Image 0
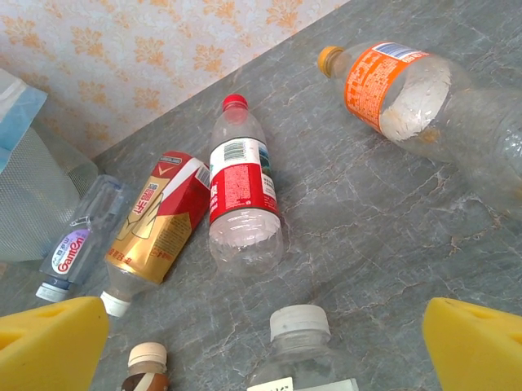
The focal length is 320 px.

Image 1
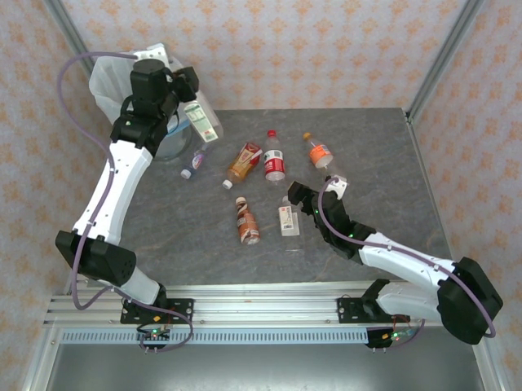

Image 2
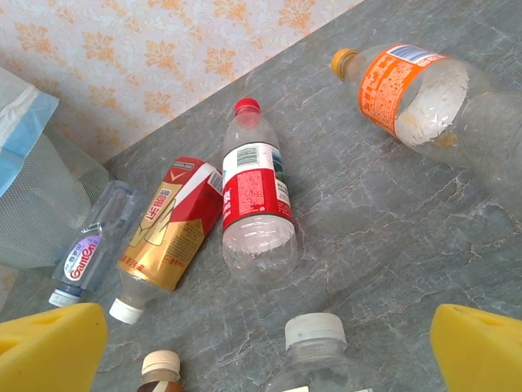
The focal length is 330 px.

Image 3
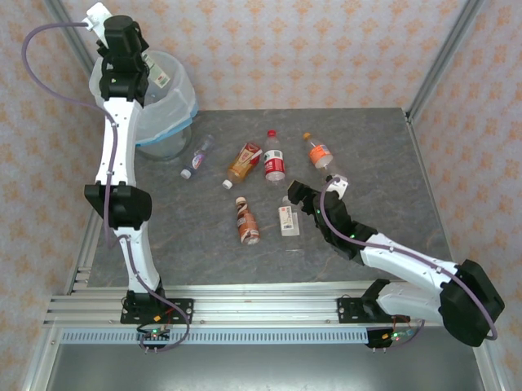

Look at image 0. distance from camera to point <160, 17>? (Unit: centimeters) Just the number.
47.6
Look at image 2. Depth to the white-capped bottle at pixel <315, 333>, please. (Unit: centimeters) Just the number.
20.7
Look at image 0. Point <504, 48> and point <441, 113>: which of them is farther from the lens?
point <504, 48>
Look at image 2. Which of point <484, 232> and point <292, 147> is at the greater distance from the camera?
point <292, 147>
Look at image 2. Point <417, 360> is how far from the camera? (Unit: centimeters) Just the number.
20.4
